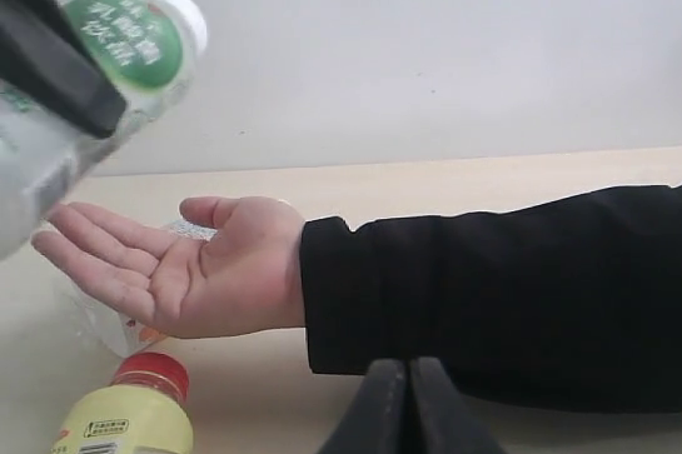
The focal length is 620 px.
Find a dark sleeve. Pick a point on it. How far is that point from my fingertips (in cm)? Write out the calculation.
Where the fingertips would meet: at (406, 406), depth ≈ 12.0 cm
Dark sleeve: at (621, 298), depth ≈ 28.7 cm
Ahead = object depth − fingertip depth = 28.7 − 12.0 = 16.7 cm
Right of the fingertips ≈ 10.2 cm
Down from the fingertips ≈ -0.4 cm
Distance = √(ahead² + right² + down²) = √(16.7² + 10.2² + (-0.4)²) = 19.6 cm
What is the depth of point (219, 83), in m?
0.647
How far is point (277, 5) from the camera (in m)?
0.609
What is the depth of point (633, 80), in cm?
67.4
